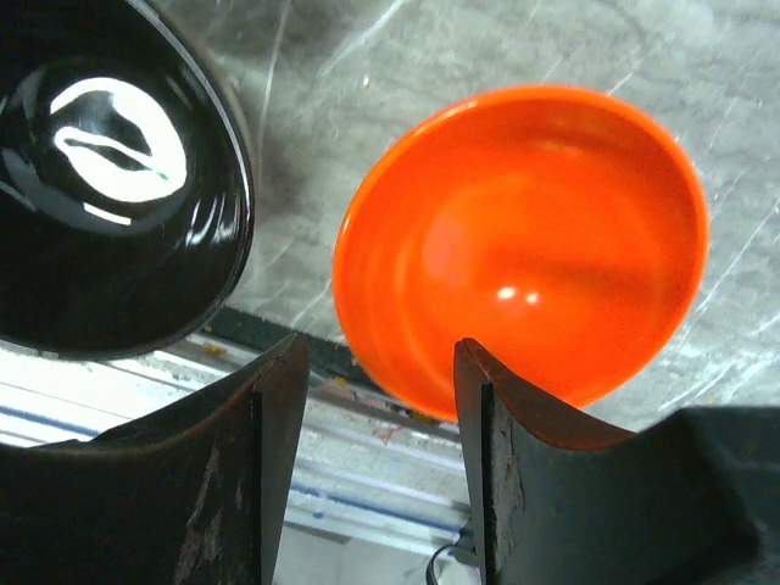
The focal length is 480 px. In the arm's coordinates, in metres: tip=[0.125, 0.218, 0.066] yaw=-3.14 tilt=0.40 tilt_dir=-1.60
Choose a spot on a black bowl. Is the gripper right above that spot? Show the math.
Black bowl: pixel (128, 177)
Where the gripper would land: (389, 322)
Gap right in the image ≈ -0.091 m
Gap up in the image ≈ 0.042 m
Image right, in the arm's axes = (cos(yaw), sin(yaw)) = (cos(-3.14), sin(-3.14)) = (-1.000, -0.002)
Image up, in the arm's axes = (-sin(yaw), cos(yaw)) = (0.002, -1.000)
Move = gap right × image right + gap up × image up = -0.091 × (-1.000, -0.002) + 0.042 × (0.002, -1.000) = (0.091, -0.042) m
Target = tip + move = (0.125, 0.218) + (0.091, -0.042) = (0.216, 0.176) m
Length of the move = √(0.091² + (-0.042)²) = 0.100 m
Lined up (within 0.02 m)? 0.100 ≥ 0.02, so no
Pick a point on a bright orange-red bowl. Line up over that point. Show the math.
Bright orange-red bowl: pixel (531, 224)
Where the gripper would land: (389, 322)
Gap right in the image ≈ 0.049 m
Gap up in the image ≈ 0.029 m
Image right, in the arm's axes = (cos(yaw), sin(yaw)) = (cos(-3.14), sin(-3.14)) = (-1.000, -0.002)
Image up, in the arm's axes = (-sin(yaw), cos(yaw)) = (0.002, -1.000)
Move = gap right × image right + gap up × image up = 0.049 × (-1.000, -0.002) + 0.029 × (0.002, -1.000) = (-0.049, -0.029) m
Target = tip + move = (0.125, 0.218) + (-0.049, -0.029) = (0.076, 0.189) m
Length of the move = √((-0.049)² + (-0.029)²) = 0.057 m
Lined up already (within 0.02 m)? 0.057 ≥ 0.02, so no
